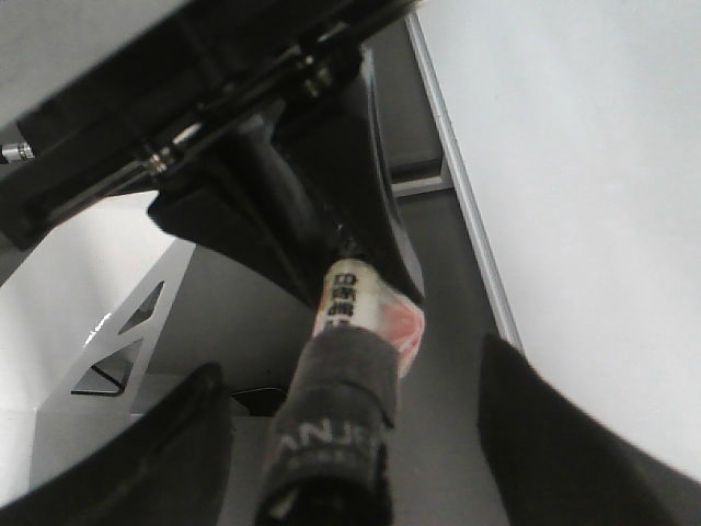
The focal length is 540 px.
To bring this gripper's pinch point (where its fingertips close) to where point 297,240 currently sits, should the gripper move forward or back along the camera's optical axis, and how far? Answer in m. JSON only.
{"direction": "forward", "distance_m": 0.040}

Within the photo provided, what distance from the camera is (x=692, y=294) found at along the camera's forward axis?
0.305 m

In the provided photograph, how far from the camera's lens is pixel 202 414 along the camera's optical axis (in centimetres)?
9.4

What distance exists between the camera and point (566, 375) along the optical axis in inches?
14.59

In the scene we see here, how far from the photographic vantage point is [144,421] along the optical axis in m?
0.087

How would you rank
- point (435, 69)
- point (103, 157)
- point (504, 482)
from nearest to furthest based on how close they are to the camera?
point (504, 482)
point (103, 157)
point (435, 69)

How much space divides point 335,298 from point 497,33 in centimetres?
40.1

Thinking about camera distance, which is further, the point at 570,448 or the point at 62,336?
the point at 62,336

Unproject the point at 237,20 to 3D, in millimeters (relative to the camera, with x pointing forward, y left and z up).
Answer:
(109, 22, 46)

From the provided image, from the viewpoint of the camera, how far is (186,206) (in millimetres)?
139

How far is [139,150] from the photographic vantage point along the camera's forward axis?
5.01 inches

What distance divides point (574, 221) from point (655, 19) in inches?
5.33

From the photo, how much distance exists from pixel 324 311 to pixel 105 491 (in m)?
0.078

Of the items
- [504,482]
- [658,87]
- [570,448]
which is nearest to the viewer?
[570,448]

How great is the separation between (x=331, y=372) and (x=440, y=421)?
3.224ft

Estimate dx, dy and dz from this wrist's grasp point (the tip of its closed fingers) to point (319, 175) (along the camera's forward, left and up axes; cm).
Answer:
(1.9, 1.0, 5.1)

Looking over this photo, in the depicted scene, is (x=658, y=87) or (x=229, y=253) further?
(x=658, y=87)

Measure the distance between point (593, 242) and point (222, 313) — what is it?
0.943 metres

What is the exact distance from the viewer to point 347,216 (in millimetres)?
145

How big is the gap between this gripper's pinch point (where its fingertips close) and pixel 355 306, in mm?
30

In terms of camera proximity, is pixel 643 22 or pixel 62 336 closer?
pixel 643 22

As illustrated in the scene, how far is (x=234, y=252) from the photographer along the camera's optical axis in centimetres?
15.0

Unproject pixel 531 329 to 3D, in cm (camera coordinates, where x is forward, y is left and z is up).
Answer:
(40.5, -13.8, -5.9)

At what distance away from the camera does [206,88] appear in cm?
11.7

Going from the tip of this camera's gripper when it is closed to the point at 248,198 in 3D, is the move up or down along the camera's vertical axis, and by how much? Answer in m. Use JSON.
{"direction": "up", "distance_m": 0.046}

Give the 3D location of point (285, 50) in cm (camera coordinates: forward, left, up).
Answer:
(11.8, 1.3, 4.3)

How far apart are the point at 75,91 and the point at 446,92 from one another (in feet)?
1.498
